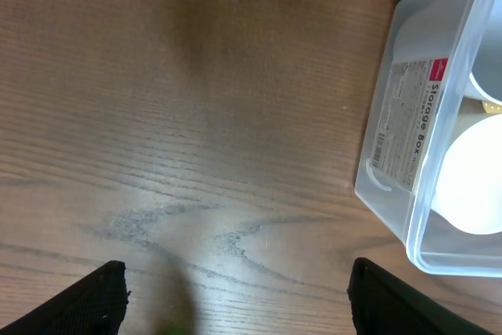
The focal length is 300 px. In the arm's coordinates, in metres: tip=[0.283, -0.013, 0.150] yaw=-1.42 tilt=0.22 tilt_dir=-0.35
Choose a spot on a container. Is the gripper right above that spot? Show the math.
Container: pixel (437, 26)
Where the gripper would land: (209, 157)
Error right in the picture ≈ 0.134 m
Error up in the picture ≈ 0.094 m
Picture right, in the arm's axes = (cos(yaw), sin(yaw)) = (cos(-1.42), sin(-1.42)) = (0.150, -0.989)
Picture up, in the arm's axes = (-sin(yaw), cos(yaw)) = (0.989, 0.150)
Move = error right · picture right + error up · picture up = 0.134 · (0.150, -0.989) + 0.094 · (0.989, 0.150) = (0.113, -0.118) m
Target = tip + move = (0.283, -0.013) + (0.113, -0.118) = (0.396, -0.131) m
Length of the move = √(0.113² + (-0.118)²) = 0.163 m
Lined up (within 0.02 m)? 0.163 ≥ 0.02, so no
